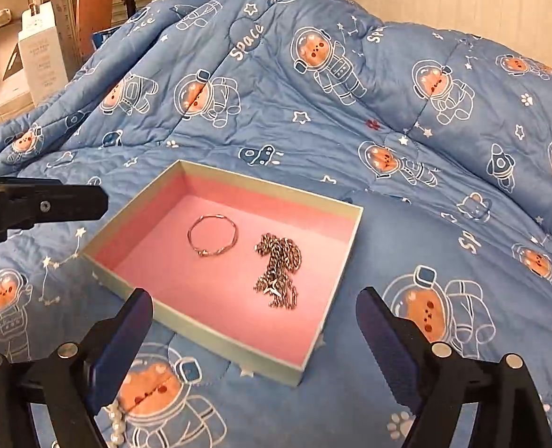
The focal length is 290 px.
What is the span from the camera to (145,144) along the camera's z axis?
0.415m

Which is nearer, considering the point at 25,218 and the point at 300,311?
the point at 25,218

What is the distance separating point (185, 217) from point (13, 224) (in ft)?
0.709

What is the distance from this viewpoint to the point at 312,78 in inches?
15.58

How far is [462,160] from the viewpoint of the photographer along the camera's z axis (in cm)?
34.6

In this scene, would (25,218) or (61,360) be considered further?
(25,218)

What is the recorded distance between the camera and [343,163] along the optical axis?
0.374 meters

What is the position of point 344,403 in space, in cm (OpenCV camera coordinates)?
(4.9, 12.4, 17.0)

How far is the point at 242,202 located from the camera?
29.9 cm

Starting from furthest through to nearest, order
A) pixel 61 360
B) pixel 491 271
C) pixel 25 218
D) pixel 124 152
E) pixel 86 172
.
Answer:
pixel 124 152 > pixel 86 172 > pixel 491 271 > pixel 25 218 > pixel 61 360

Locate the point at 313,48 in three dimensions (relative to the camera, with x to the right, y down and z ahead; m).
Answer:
(0.061, -0.259, 0.372)

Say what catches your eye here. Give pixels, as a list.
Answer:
- thin ring-shaped bangle [212, 234]
- silver chain necklace [277, 271]
- pearl bracelet [115, 422]

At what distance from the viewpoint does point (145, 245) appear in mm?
272

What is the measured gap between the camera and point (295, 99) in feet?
1.370

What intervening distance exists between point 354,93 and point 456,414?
42.6cm

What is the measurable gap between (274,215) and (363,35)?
35.4 centimetres

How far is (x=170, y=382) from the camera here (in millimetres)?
180

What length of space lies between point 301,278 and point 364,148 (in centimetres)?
23.2
